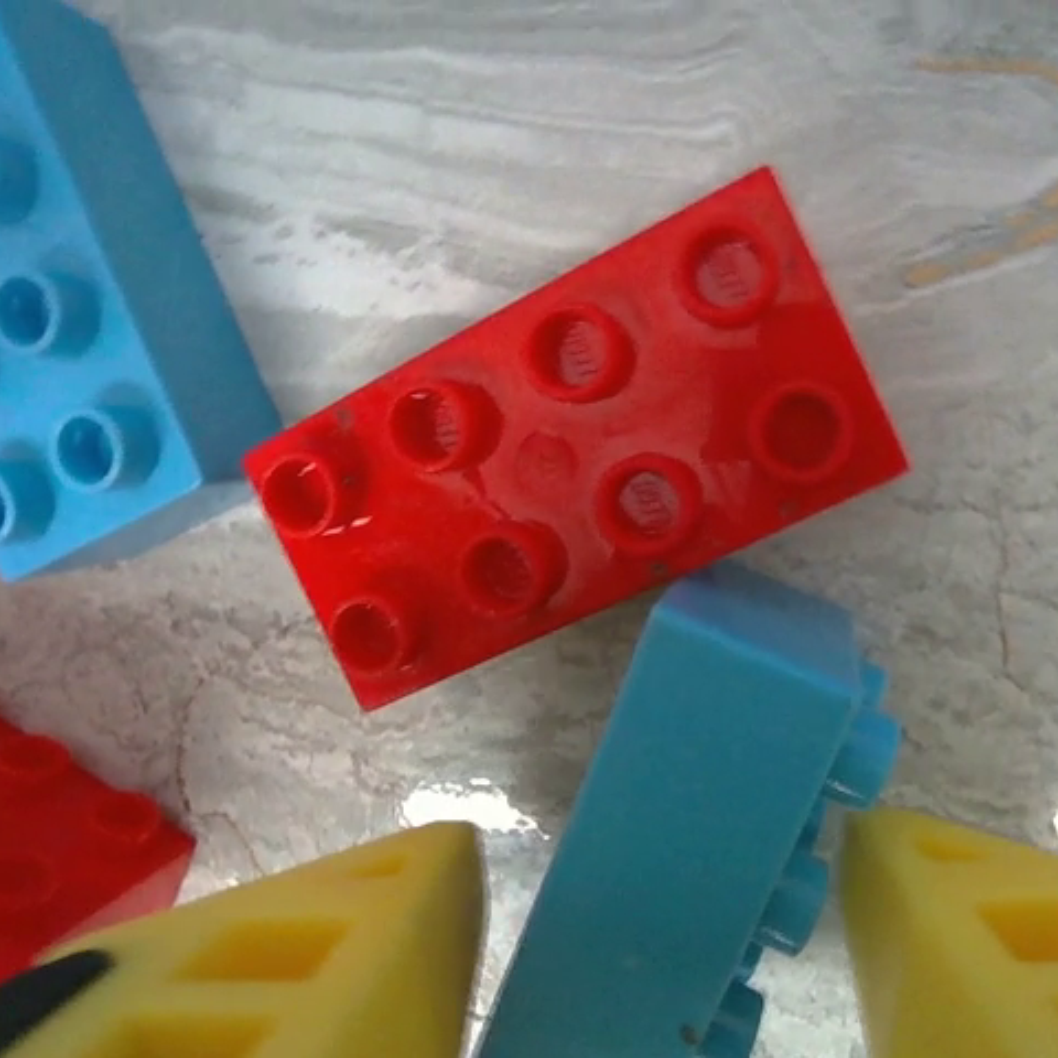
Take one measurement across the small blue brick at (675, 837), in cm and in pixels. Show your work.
Physical size ≈ 2.4 cm
Opposite edges: (578, 799), (826, 898)
Apparent size = √((826 − 578)² + (898 − 799)²) = 267 px
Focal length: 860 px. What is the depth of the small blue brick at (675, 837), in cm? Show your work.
Distance = focal length × physical size ÷ apparent size = 860 × 2.4 ÷ 267 = 7.7 cm
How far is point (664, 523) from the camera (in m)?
0.08
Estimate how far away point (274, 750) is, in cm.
11.9
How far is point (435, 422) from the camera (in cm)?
8.9
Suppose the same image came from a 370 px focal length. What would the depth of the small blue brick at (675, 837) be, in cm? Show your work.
Distance = focal length × physical size ÷ apparent size = 370 × 2.4 ÷ 267 = 3.3 cm
